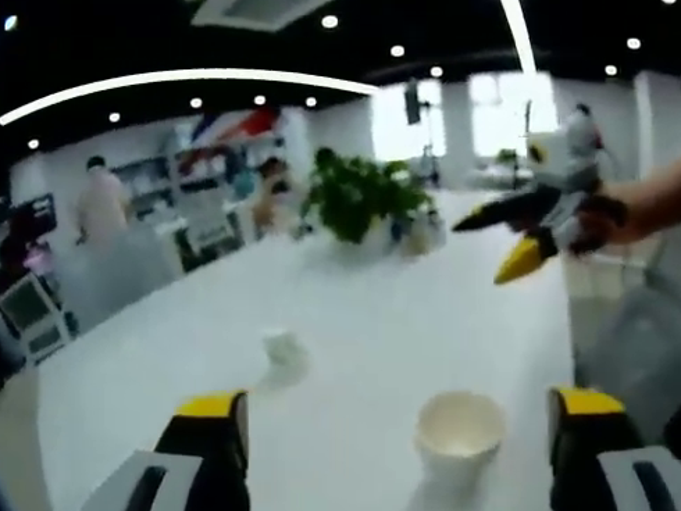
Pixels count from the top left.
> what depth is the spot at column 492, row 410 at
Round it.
0.19 meters
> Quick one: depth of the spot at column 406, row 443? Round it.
0.29 meters
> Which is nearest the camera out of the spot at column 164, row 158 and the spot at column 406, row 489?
The spot at column 406, row 489
